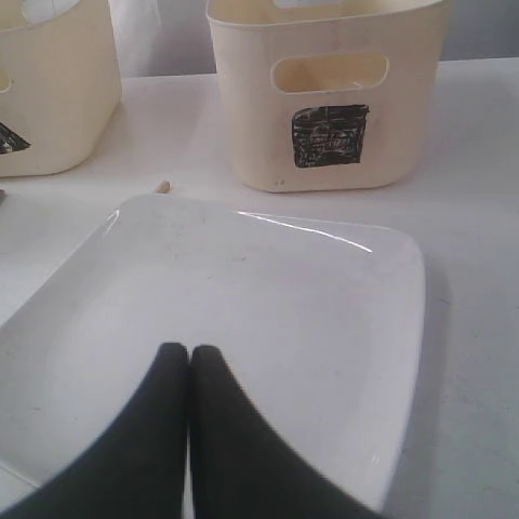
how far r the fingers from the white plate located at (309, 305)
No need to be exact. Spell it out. Twenty-three centimetres.
